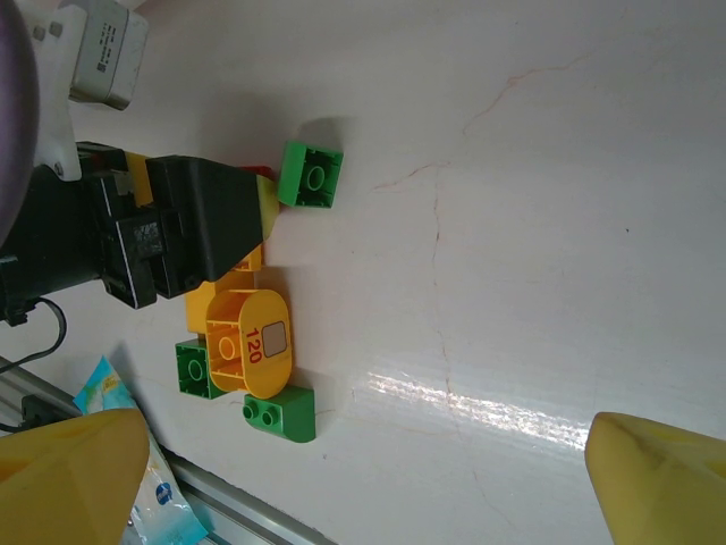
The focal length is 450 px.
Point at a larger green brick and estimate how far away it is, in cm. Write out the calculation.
Location: (193, 362)
Edges: (182, 343), (205, 398)
Span in the image = sqrt((205 - 182)**2 + (398 - 343)**2) = 60 px
Physical span ~ 3.7 cm
Depth = focal length * physical span / span in the image = 450 * 3.7 / 60 = 27.8 cm
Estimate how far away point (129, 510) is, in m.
0.090
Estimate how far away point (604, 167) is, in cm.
17.5
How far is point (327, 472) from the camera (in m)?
0.272
